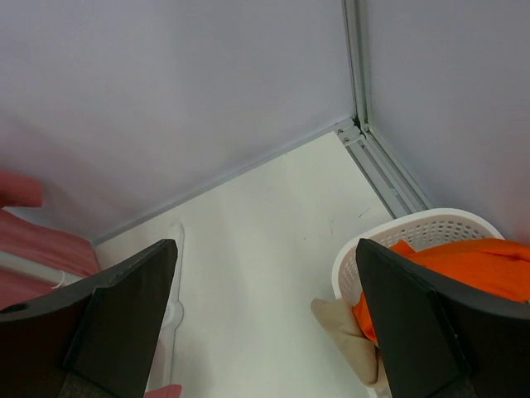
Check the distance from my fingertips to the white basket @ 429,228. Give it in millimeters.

Around 428 mm, I'd say.

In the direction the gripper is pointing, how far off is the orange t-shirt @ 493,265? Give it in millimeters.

Something like 99 mm.

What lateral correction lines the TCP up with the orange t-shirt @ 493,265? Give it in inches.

Just about 10.2 in to the right.

